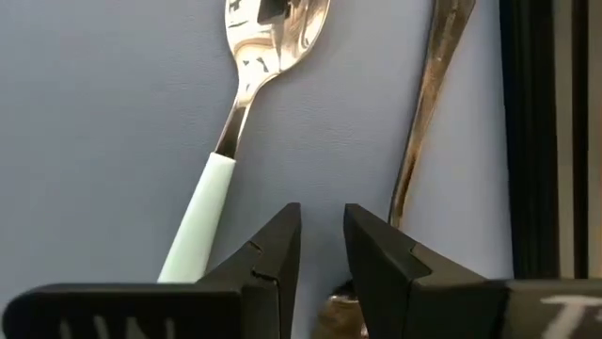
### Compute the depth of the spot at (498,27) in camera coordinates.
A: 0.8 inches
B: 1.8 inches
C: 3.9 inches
C

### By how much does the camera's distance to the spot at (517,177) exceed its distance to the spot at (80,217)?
0.8 inches.

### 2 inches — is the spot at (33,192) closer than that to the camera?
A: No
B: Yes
A

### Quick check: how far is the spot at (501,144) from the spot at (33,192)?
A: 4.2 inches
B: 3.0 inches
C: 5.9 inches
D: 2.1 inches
C

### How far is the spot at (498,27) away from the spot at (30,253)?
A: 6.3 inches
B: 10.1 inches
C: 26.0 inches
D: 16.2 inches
A

